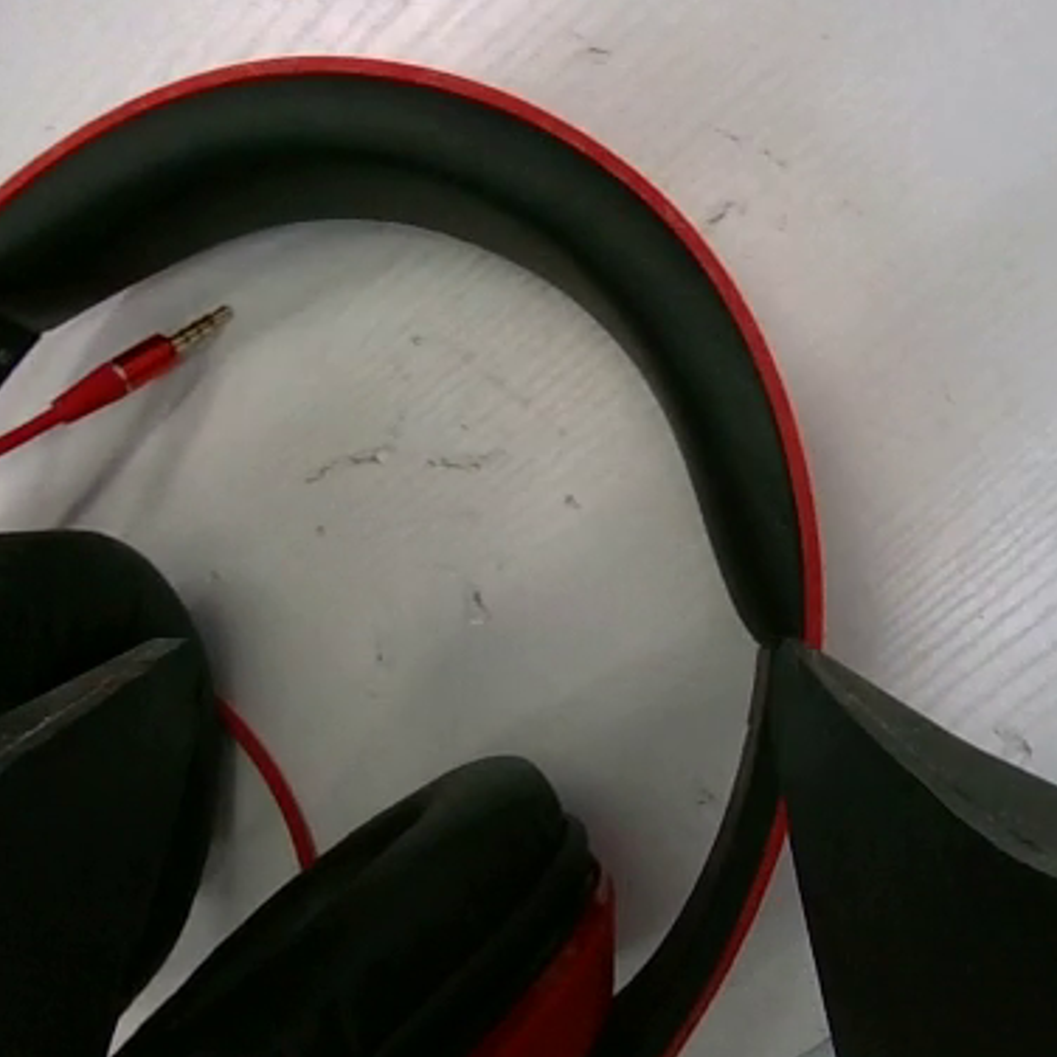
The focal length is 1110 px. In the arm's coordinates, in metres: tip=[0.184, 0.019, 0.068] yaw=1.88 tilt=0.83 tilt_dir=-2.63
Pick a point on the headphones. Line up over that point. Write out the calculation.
Headphones: at (406, 1035)
Where the gripper would land: (564, 618)
Offset right in the image ≈ -0.007 m
Offset up in the image ≈ -0.046 m
Image right, in the arm's axes = (cos(yaw), sin(yaw)) = (cos(1.88), sin(1.88)) = (-0.304, 0.953)
Image up, in the arm's axes = (-sin(yaw), cos(yaw)) = (-0.953, -0.304)
Move = offset right × image right + offset up × image up = -0.007 × (-0.304, 0.953) + (-0.046) × (-0.953, -0.304) = (0.046, 0.007) m
New position = tip + move = (0.184, 0.019) + (0.046, 0.007) = (0.230, 0.026) m
Length of the move = √(0.046² + 0.007²) = 0.047 m
Lined up before moving (within 0.02 m)? 0.047 ≥ 0.02, so no
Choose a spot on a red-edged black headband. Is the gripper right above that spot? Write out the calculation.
Red-edged black headband: at (226, 156)
Where the gripper would land: (564, 618)
Offset right in the image ≈ -0.049 m
Offset up in the image ≈ 0.078 m
Image right, in the arm's axes = (cos(yaw), sin(yaw)) = (cos(1.88), sin(1.88)) = (-0.304, 0.953)
Image up, in the arm's axes = (-sin(yaw), cos(yaw)) = (-0.953, -0.304)
Move = offset right × image right + offset up × image up = -0.049 × (-0.304, 0.953) + 0.078 × (-0.953, -0.304) = (-0.059, -0.070) m
New position = tip + move = (0.184, 0.019) + (-0.059, -0.070) = (0.125, -0.051) m
Length of the move = √((-0.059)² + (-0.070)²) = 0.092 m
Lined up (within 0.02 m)? 0.092 ≥ 0.02, so no
